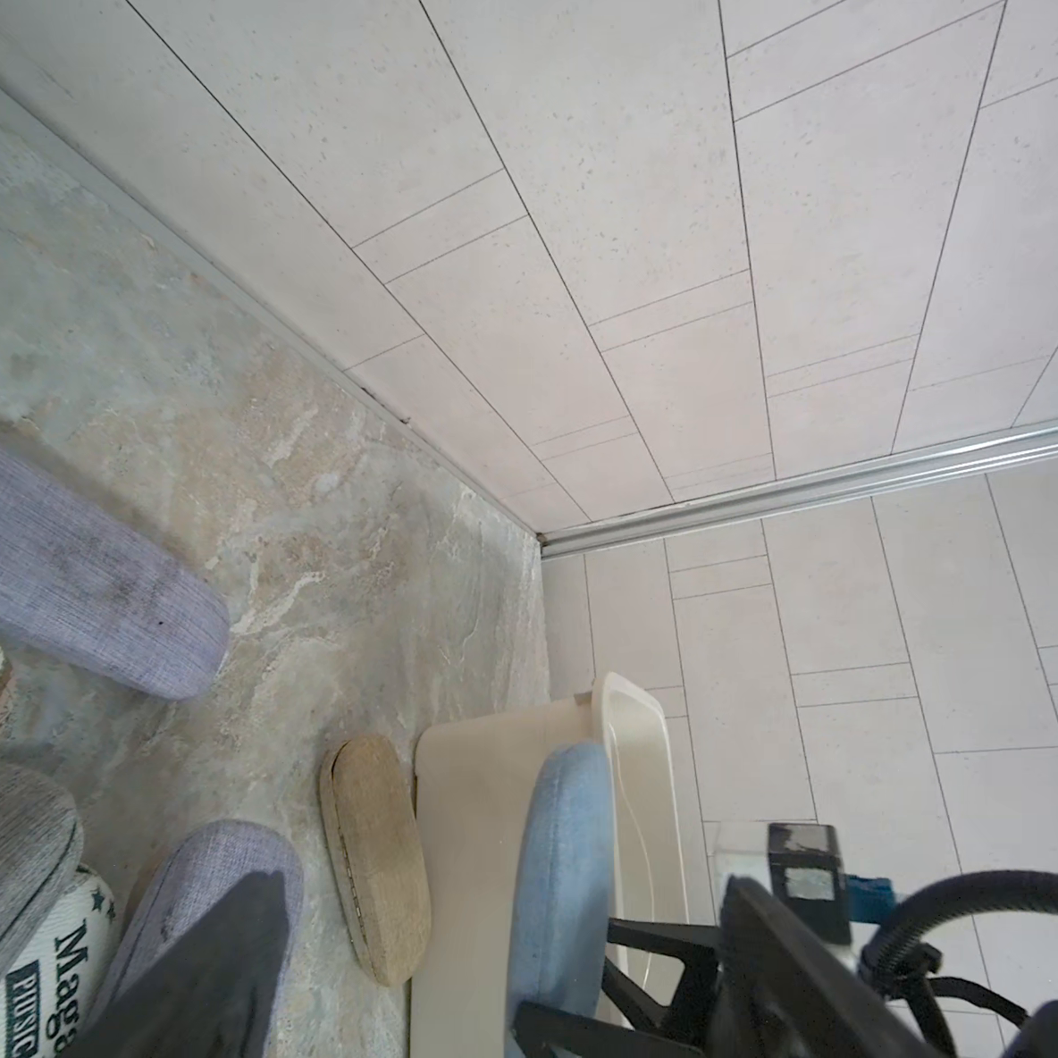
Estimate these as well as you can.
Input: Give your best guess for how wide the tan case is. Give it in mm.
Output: Approximately 62 mm.
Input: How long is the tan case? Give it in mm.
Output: Approximately 160 mm.
